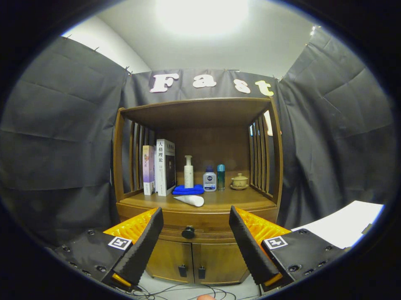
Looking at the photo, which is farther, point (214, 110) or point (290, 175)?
point (290, 175)

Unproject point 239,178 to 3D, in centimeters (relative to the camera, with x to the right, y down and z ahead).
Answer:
(17.6, 14.8, 59.4)

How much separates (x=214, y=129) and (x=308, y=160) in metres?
0.830

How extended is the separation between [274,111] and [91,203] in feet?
3.800

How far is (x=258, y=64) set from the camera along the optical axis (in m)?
1.994

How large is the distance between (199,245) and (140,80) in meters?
1.600

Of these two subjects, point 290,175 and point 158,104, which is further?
point 290,175

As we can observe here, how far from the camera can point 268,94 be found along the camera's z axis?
1352 millimetres

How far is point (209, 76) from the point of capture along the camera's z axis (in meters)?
1.305

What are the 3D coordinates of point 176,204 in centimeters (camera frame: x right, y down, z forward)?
(-8.1, 21.1, 42.1)

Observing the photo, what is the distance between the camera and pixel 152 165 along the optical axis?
56.3 centimetres

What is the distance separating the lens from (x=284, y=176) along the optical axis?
41.43 inches

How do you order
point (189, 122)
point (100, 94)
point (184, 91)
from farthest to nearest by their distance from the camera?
point (184, 91) → point (100, 94) → point (189, 122)

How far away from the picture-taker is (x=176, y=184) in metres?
0.688

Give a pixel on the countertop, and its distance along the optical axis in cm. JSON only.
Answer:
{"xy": [220, 202], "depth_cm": 43.6}

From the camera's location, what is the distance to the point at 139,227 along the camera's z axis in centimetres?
9.1

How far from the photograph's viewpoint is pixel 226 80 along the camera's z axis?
133.1 centimetres

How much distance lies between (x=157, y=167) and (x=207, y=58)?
108.38 inches
